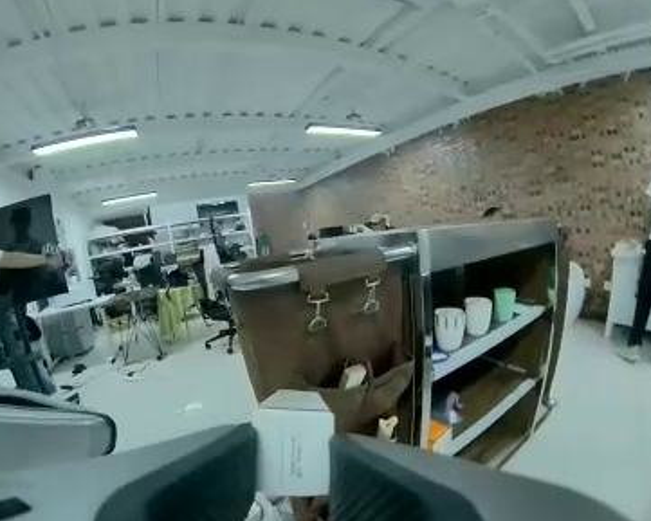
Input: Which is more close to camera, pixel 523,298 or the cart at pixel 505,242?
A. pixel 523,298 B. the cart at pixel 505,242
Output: B. the cart at pixel 505,242
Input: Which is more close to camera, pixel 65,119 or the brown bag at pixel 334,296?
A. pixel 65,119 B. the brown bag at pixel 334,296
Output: B. the brown bag at pixel 334,296
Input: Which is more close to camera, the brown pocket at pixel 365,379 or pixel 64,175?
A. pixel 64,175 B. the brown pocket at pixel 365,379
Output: B. the brown pocket at pixel 365,379
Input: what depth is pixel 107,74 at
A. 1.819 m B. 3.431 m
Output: A. 1.819 m
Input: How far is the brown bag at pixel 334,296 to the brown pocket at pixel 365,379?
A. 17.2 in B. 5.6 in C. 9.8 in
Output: B. 5.6 in
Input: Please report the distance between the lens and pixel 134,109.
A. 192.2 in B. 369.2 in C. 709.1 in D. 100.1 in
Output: D. 100.1 in
